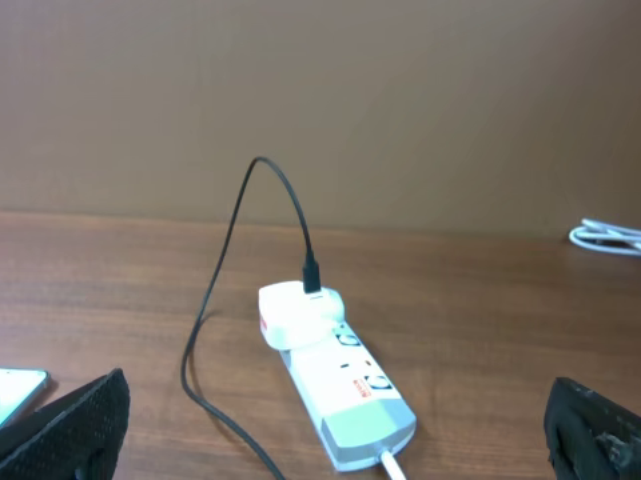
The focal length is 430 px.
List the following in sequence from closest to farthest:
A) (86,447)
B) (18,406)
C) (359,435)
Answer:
(86,447) → (359,435) → (18,406)

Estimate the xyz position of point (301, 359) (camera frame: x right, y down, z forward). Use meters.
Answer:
(-0.015, 0.096, 0.348)

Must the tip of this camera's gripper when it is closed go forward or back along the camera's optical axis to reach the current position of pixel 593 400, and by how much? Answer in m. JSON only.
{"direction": "back", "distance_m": 0.017}

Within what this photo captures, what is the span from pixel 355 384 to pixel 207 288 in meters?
0.231

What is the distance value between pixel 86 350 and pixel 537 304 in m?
0.457

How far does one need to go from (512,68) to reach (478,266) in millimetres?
258

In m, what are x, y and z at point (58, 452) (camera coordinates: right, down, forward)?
(-0.044, 0.035, 0.073)

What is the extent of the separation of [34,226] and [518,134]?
0.697 metres

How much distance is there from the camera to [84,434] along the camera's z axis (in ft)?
0.264

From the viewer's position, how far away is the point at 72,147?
63.6 cm

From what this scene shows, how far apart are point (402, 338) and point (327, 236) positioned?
0.243 meters

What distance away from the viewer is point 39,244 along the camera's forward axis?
0.582m

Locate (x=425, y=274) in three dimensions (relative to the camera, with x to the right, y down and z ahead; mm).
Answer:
(129, 42, 530)

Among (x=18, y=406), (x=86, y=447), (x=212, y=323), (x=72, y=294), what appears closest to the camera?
(x=86, y=447)

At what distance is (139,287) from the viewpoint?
1.603 feet

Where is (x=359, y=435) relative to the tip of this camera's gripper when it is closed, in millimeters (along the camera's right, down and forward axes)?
(22, 93, 187)

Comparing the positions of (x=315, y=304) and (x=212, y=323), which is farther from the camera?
(x=212, y=323)

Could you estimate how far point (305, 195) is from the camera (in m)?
0.639

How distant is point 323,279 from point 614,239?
44.1 centimetres

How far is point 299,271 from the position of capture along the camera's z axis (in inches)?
20.88

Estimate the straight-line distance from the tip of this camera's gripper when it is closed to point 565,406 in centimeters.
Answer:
4.7

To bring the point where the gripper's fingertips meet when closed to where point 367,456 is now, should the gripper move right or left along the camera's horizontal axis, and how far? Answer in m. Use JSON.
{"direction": "right", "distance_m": 0.027}

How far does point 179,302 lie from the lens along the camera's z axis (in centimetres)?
46.5

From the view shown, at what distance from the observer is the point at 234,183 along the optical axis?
0.641 metres

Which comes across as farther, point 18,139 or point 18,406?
point 18,139

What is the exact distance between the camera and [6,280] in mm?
496

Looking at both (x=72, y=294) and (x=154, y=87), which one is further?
(x=154, y=87)
